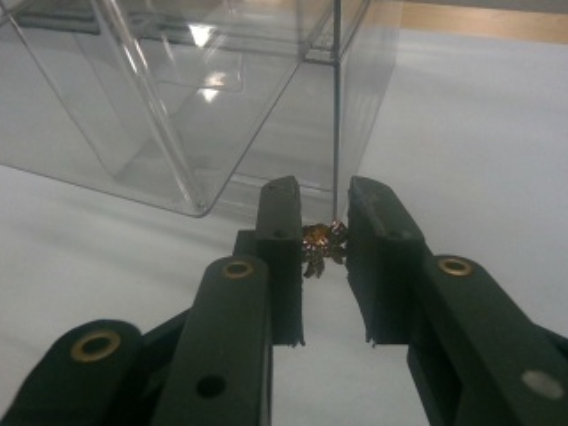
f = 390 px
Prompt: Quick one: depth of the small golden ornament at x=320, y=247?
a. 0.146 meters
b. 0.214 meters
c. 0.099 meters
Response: c. 0.099 meters

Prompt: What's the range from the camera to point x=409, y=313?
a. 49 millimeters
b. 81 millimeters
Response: b. 81 millimeters

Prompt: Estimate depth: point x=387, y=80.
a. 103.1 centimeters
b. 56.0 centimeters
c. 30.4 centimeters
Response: c. 30.4 centimeters

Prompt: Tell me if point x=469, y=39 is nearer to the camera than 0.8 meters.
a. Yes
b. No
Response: a. Yes

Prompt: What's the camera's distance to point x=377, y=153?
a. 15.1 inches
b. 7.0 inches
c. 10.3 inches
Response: c. 10.3 inches

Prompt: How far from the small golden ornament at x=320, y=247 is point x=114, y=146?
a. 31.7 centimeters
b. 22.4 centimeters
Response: b. 22.4 centimeters

